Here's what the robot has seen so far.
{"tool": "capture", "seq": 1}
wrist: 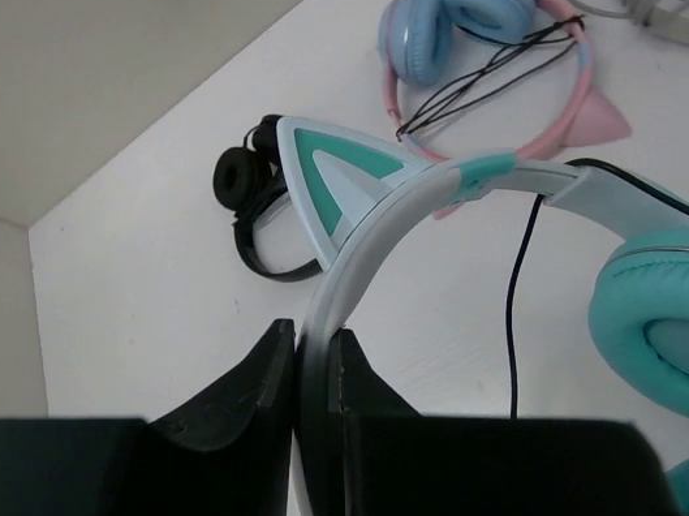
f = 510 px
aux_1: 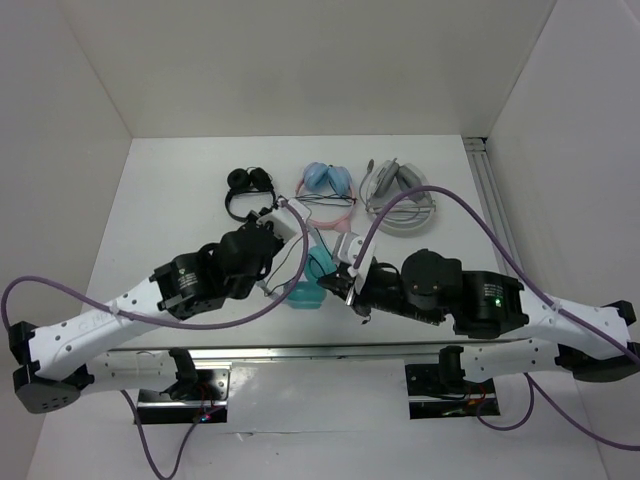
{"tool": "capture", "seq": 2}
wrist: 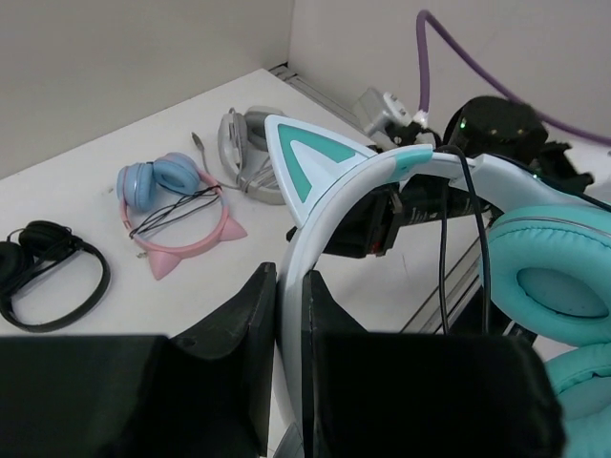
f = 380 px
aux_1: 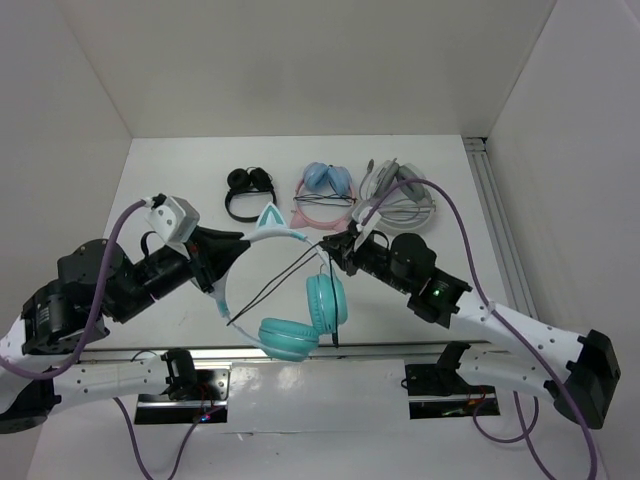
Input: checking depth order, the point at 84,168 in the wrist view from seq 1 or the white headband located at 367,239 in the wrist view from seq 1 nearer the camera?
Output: the white headband located at 367,239 in the wrist view from seq 1
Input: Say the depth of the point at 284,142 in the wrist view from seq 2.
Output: 0.155 m
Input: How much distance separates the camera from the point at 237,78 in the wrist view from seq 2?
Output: 0.958 m
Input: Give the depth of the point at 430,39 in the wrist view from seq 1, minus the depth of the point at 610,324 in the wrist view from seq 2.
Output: 0.285 m
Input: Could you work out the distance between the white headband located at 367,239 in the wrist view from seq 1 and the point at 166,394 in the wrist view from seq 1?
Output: 0.474 m
